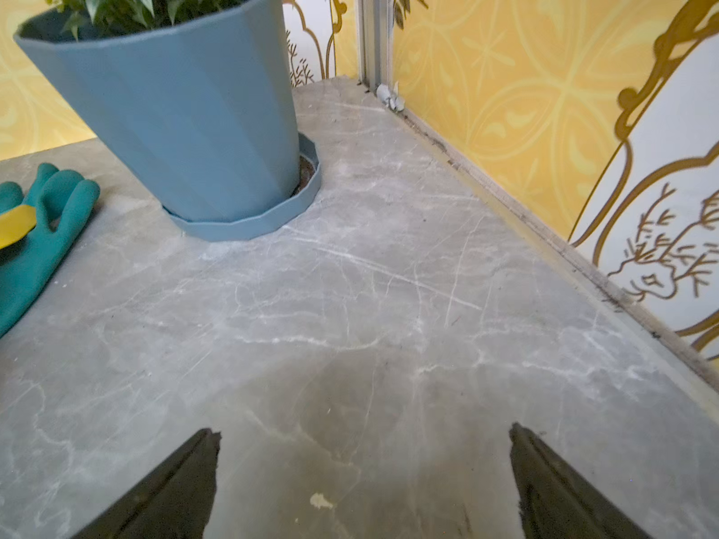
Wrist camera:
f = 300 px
If you want to line up with the teal glove at pixel column 0, row 283, is it a left or a right move?
left
Robot self-check: advance 3 inches in gripper direction; still short of the teal glove at pixel column 0, row 283?
Yes.
